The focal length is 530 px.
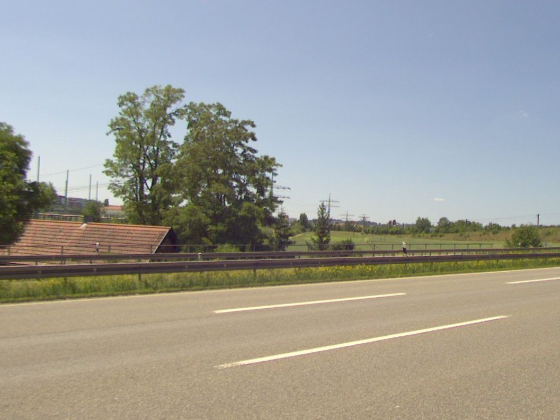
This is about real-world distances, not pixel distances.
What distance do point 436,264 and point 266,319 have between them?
1527 centimetres

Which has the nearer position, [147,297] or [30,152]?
[147,297]

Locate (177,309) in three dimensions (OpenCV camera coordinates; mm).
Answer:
(-2096, 1965, 10802)

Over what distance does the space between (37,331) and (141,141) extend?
43.3m

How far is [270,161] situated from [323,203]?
30.6ft

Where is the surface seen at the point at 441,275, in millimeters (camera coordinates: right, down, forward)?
(6483, 2533, 20835)

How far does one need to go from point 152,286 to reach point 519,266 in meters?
19.9

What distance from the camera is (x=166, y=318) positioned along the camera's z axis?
9687 millimetres

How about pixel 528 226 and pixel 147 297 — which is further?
pixel 528 226

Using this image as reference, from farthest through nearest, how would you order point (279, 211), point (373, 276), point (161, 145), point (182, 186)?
point (161, 145) → point (279, 211) → point (182, 186) → point (373, 276)

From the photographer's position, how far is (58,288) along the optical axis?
43.2ft

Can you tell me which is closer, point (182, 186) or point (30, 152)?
point (182, 186)

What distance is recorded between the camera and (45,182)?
156ft

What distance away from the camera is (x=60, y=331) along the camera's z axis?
8306mm

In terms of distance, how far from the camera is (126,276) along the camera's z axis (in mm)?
14519

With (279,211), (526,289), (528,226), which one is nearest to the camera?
(526,289)

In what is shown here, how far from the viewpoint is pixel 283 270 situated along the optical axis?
18015 mm

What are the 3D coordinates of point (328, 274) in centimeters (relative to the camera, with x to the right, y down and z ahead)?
(173, 222, 1853)

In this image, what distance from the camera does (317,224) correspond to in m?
46.3

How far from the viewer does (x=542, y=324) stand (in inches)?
354

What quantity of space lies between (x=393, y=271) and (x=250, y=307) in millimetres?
10903

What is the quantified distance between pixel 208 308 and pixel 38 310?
3396 millimetres

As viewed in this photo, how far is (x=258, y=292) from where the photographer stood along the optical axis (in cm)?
1428
